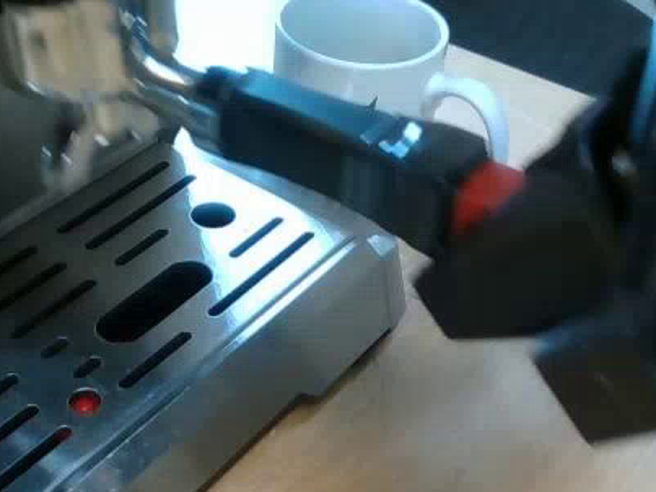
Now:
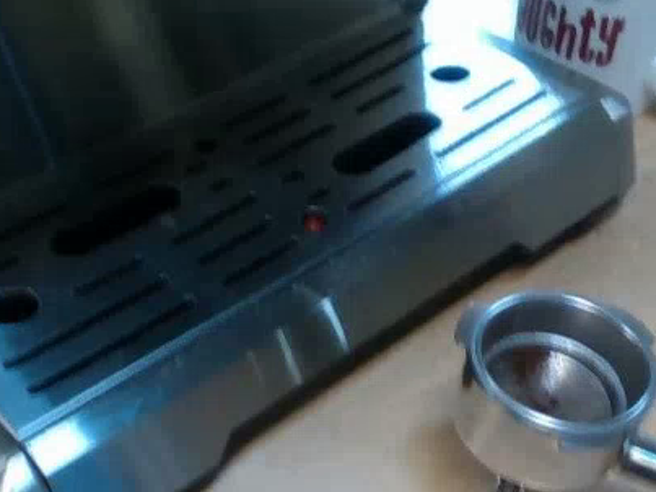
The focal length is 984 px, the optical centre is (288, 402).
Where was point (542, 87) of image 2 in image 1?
[310, 226]
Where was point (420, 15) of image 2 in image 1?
[174, 145]
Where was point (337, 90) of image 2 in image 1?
[94, 238]
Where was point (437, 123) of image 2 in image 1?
[206, 274]
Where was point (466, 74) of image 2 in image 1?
[230, 214]
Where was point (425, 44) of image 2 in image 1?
[184, 180]
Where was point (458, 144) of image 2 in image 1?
[232, 298]
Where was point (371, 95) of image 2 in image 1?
[132, 243]
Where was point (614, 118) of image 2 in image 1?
[382, 254]
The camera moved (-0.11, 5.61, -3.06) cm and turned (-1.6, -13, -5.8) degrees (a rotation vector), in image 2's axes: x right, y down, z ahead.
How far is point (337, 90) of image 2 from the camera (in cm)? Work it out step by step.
Match in image 1: (94, 238)
Lens distortion: small
With the camera's turn undone = (94, 238) rotated by (1.6, 13, 5.8) degrees = (338, 205)
Parallax in y = 205 - 90 = 115 px
Pixels from centre = 205 - 402 = -197 px
Depth = (focal length * move down - pixels from centre * move ahead) / parallax = (984 * 5.61 - (-197) * (-3.06)) / 115 = (5520.24 - 602.82) / 115 = 4917.42 / 115 = 42.8 cm
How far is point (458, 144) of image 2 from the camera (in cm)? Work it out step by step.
Match in image 1: (232, 298)
Lens distortion: small
With the camera's turn undone = (232, 298) rotated by (1.6, 13, 5.8) degrees = (469, 275)
Parallax in y = 275 - 144 = 131 px
Pixels from centre = 275 - 402 = -127 px
Depth = (focal length * move down - pixels from centre * move ahead) / parallax = (984 * 5.61 - (-127) * (-3.06)) / 131 = (5520.24 - 388.62) / 131 = 5131.62 / 131 = 39.2 cm
